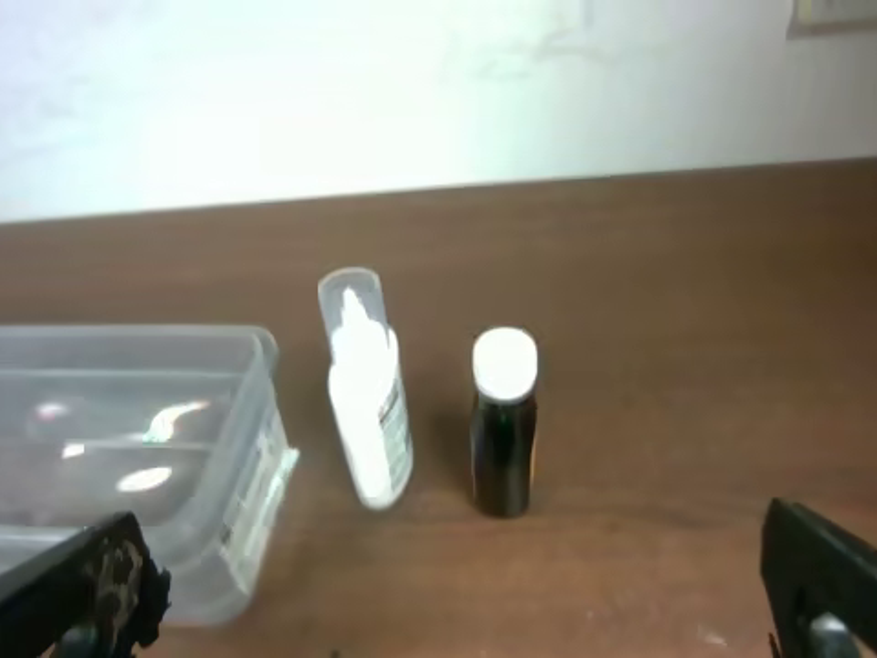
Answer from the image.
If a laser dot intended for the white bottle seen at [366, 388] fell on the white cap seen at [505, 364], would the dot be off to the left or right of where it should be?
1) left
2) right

2) right

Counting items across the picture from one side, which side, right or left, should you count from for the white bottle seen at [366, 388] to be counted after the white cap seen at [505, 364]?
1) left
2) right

2) right

